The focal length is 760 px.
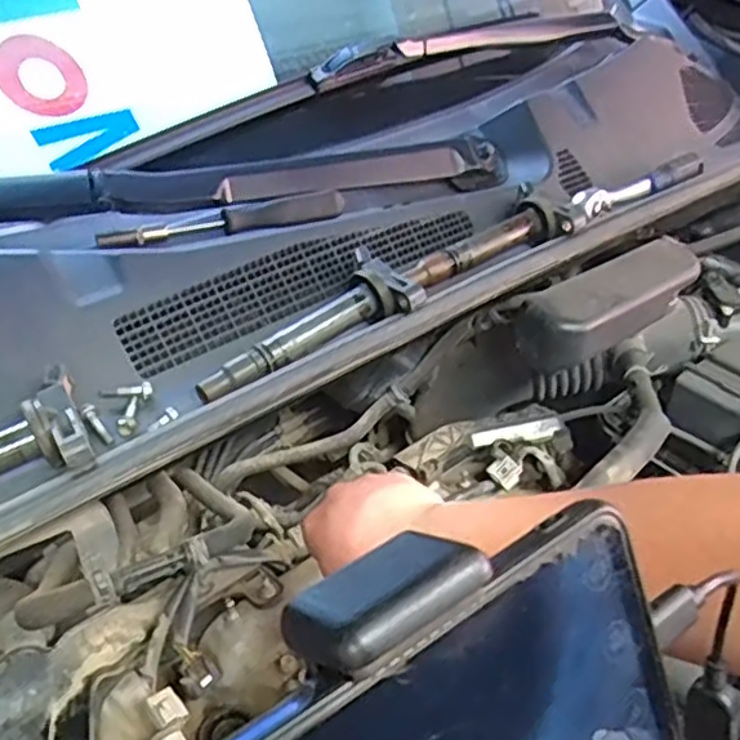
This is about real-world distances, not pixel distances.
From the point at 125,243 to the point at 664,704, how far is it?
1.643ft

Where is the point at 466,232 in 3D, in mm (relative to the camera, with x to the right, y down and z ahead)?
(82, -117, 649)

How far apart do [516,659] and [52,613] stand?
0.391m

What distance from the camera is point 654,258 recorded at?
790 millimetres

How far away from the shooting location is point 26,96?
51.94 inches

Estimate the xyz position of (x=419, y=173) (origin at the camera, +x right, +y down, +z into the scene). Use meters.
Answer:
(0.046, -0.180, 0.702)

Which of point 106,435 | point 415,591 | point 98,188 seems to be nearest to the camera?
point 415,591

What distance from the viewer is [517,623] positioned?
14.6 centimetres

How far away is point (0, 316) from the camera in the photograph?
48.4 cm

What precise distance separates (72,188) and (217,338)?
0.147 meters

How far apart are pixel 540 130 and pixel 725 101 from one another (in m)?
0.442

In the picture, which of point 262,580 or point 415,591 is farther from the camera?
point 262,580

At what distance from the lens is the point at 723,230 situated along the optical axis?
39.43 inches

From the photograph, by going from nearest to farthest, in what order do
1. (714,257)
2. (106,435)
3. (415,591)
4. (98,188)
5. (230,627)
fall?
(415,591), (106,435), (98,188), (230,627), (714,257)

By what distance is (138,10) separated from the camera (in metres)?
1.535

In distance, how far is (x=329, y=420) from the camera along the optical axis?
1.064m

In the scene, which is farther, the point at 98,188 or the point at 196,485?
the point at 196,485

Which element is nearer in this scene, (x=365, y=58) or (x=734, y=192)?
(x=365, y=58)

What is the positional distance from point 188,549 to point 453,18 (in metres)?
1.344

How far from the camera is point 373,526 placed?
446 millimetres

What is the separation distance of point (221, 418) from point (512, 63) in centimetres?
61.3

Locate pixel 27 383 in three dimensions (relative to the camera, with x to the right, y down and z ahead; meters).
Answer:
(-0.212, 0.008, 0.473)

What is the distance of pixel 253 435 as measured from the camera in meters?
1.001
